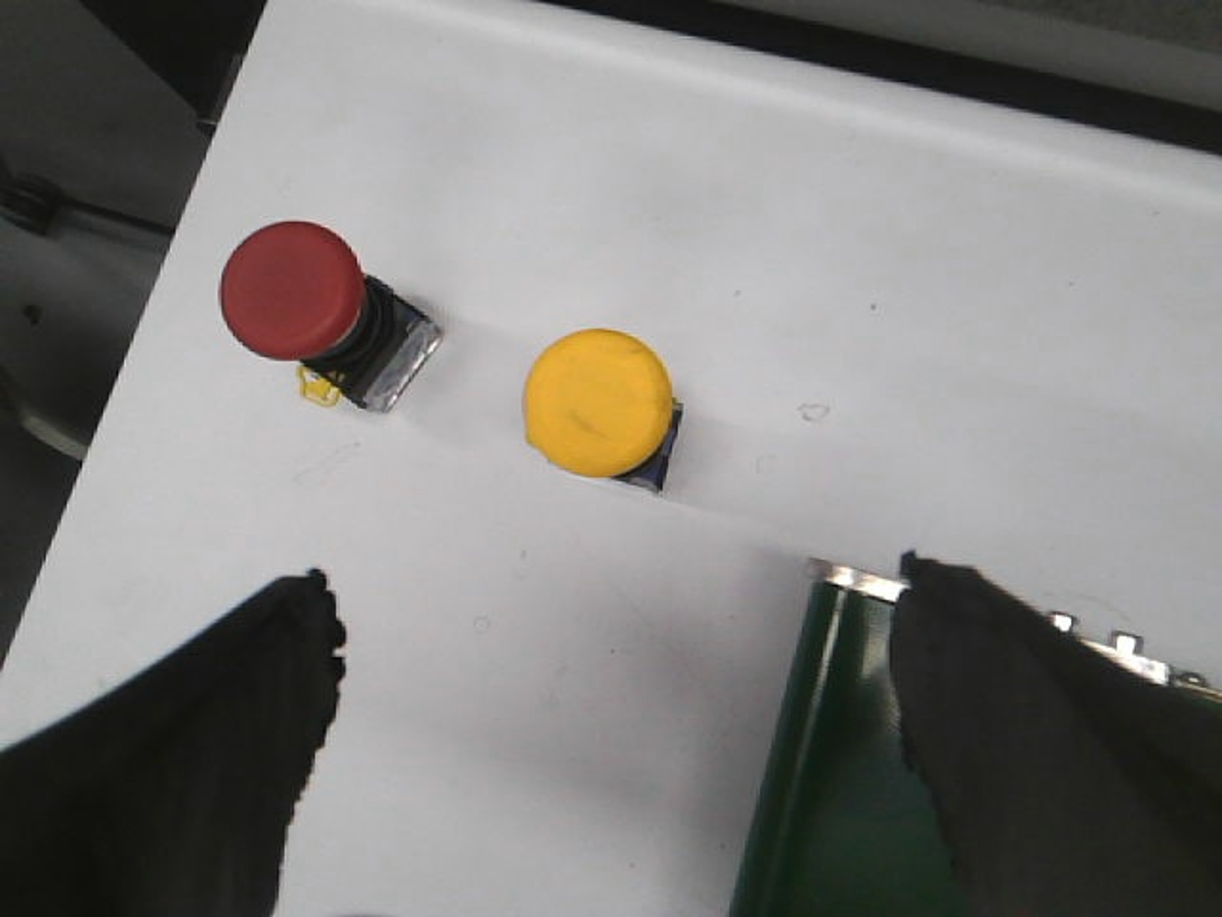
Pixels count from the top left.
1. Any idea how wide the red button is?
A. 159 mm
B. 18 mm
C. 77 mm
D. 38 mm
D. 38 mm
